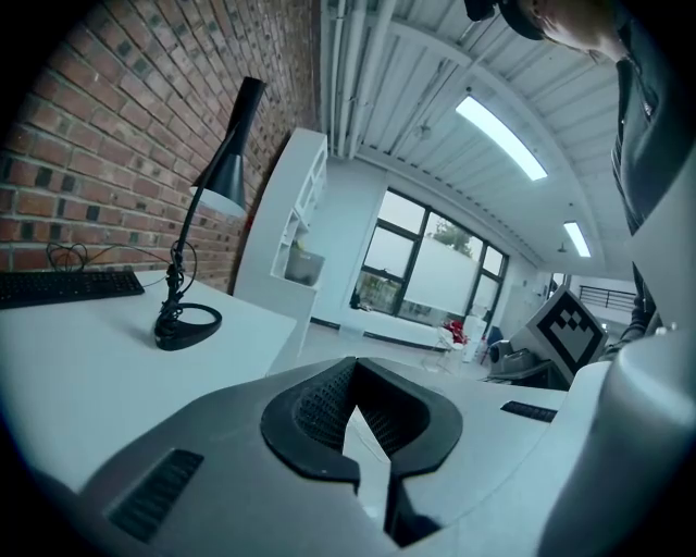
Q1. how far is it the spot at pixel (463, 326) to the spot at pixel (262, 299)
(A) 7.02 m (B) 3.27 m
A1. (B)

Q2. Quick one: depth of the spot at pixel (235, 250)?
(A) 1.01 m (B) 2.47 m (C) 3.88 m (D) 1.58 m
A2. (A)

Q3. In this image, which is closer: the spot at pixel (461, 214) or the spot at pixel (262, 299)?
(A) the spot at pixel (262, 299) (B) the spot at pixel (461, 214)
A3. (A)

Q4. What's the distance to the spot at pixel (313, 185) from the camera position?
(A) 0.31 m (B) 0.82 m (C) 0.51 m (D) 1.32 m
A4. (D)

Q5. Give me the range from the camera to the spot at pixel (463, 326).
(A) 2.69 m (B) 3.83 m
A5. (A)

